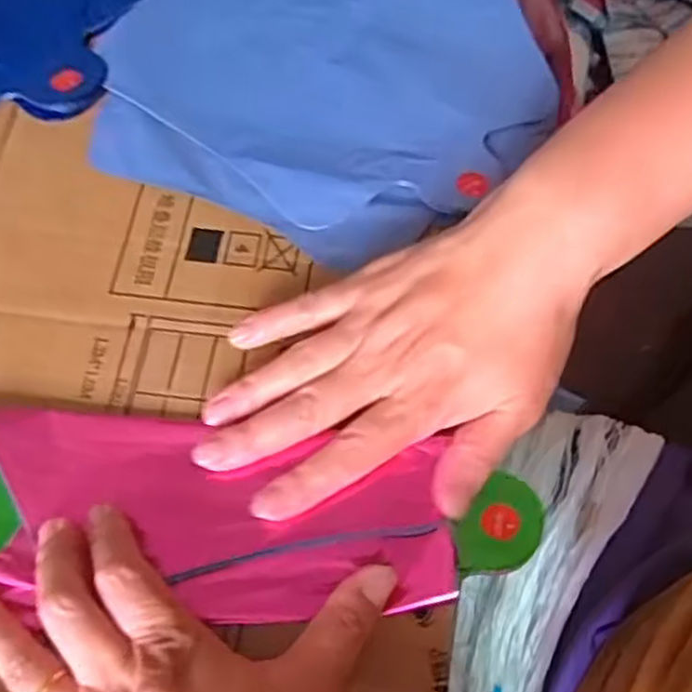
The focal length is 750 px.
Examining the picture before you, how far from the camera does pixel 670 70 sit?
0.987 ft

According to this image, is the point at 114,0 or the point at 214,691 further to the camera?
the point at 114,0

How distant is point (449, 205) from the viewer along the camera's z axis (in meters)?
0.37

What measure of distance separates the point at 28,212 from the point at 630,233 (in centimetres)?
27.9

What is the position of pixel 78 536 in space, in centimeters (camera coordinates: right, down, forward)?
(-10.4, 7.6, 29.3)

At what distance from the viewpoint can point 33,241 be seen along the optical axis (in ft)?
1.24

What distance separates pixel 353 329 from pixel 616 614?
251 millimetres

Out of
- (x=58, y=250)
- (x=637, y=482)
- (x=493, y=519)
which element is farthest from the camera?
(x=637, y=482)

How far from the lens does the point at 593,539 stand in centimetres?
45.8

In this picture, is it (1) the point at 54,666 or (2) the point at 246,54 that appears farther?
(2) the point at 246,54

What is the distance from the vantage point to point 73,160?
399 mm

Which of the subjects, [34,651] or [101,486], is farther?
[101,486]

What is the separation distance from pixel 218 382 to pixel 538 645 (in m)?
0.27

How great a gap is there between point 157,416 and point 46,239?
0.11m

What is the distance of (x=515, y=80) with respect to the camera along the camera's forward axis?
413mm

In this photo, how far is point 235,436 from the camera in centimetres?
30.9

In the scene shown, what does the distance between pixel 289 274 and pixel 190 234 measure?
5.3 centimetres

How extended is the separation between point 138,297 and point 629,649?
0.30 m

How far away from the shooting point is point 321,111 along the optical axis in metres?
0.41

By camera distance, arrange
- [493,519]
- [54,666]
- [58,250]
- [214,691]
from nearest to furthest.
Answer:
[214,691] → [54,666] → [493,519] → [58,250]

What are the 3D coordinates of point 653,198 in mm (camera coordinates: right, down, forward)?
(123, -57, 300)

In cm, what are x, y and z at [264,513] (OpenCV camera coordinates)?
(-3.2, 6.9, 29.6)

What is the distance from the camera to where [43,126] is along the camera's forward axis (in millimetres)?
409
